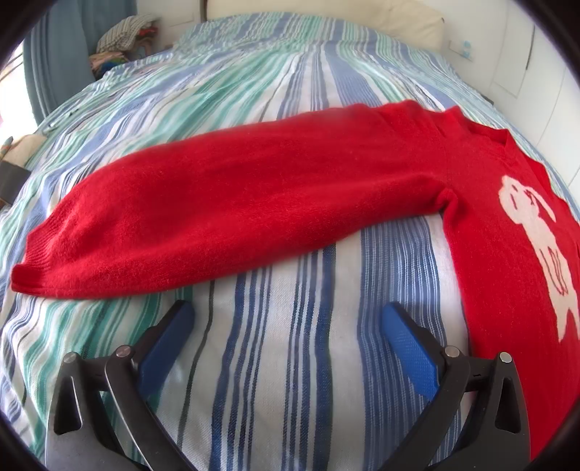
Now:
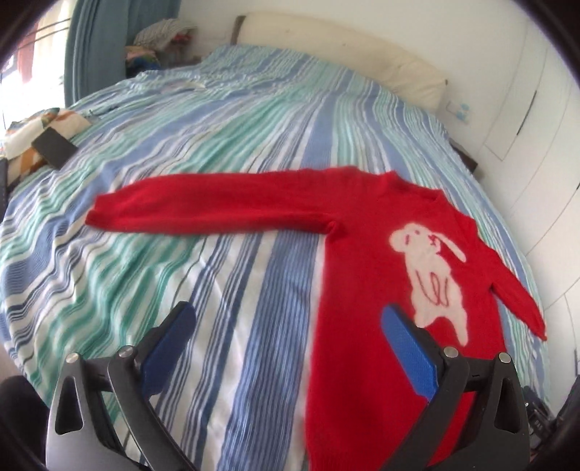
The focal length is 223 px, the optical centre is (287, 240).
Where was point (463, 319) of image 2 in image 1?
[574, 303]
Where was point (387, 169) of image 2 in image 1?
[439, 106]
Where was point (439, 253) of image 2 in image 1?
[539, 214]
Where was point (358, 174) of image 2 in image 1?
[423, 110]
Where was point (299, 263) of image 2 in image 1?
[428, 293]
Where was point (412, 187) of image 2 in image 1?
[478, 126]
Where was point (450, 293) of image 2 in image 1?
[563, 272]
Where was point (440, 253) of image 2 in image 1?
[540, 215]
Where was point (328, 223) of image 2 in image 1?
[440, 192]
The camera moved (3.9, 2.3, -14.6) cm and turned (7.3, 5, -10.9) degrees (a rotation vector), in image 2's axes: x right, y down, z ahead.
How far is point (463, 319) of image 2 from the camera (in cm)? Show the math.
Same point in image 1: (574, 303)
Lens distortion: too large to triangulate
Depth ≈ 22.0 cm
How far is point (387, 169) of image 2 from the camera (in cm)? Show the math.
Same point in image 1: (439, 106)
Lens distortion: too large to triangulate
Depth ≈ 44.4 cm
